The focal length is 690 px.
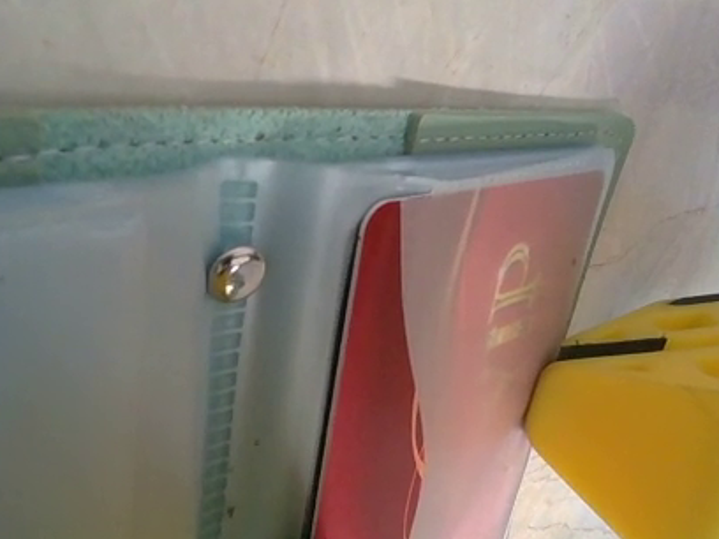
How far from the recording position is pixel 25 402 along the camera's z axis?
2.40 inches

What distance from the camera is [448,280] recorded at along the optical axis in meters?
0.093

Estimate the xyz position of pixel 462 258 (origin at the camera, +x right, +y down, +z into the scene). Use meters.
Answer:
(0.013, -0.001, 0.093)

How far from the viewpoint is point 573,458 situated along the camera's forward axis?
114 millimetres

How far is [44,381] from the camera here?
0.203ft

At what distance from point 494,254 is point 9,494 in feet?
0.220

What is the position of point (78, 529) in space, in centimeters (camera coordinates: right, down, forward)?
(-3.0, 2.8, 7.0)

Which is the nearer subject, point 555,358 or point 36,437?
point 36,437

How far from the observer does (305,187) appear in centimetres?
7.4

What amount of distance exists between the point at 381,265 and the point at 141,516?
0.041 meters

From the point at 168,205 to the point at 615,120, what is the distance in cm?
8.8

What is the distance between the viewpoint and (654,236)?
0.520 feet

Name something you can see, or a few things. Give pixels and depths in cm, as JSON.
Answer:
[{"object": "red credit card", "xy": [460, 339], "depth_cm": 10.0}]

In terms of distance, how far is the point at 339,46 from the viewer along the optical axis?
75mm

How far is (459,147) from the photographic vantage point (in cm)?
9.3

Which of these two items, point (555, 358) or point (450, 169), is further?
point (555, 358)
